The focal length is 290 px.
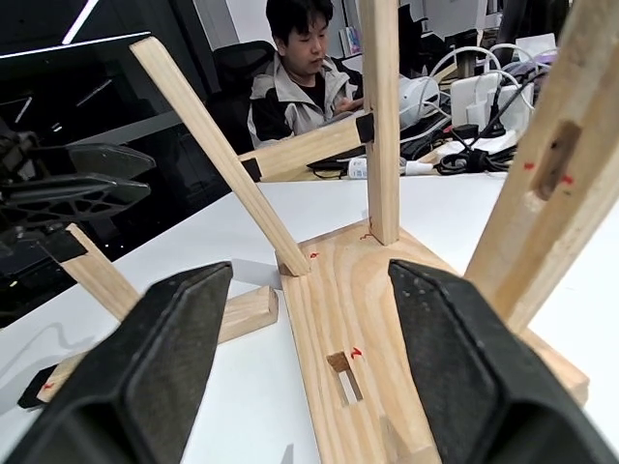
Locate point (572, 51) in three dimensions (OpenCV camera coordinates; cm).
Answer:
(8.6, -6.5, 9.4)

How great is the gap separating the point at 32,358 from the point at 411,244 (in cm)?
44.5

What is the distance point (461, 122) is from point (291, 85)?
0.714 meters

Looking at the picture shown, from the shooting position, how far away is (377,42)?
0.747 feet

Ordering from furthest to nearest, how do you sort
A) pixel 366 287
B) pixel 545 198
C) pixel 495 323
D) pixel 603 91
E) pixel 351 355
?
pixel 366 287, pixel 351 355, pixel 545 198, pixel 603 91, pixel 495 323

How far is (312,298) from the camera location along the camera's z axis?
0.247m

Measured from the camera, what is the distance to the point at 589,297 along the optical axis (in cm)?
20.7

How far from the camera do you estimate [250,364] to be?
239mm

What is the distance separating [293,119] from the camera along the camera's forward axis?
3.490 feet

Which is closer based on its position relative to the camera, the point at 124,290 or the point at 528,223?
the point at 528,223

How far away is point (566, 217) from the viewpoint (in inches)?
4.33

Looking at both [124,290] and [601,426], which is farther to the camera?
[124,290]

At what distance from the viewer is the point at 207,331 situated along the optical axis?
3.18 inches

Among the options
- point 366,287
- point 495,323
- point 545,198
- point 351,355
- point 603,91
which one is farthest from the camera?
point 366,287

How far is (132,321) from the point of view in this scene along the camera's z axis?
6.2 cm

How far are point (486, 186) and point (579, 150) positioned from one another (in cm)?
32.0

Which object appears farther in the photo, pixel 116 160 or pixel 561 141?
pixel 116 160

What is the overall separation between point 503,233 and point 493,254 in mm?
13

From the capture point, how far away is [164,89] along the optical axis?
0.209m

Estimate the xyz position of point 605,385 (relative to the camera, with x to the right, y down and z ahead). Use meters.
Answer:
(0.163, 0.074, 0.157)

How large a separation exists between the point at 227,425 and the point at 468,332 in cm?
19.6

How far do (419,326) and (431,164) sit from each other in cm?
45.6

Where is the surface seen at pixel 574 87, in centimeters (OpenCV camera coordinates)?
(8.9, -5.4, 9.7)
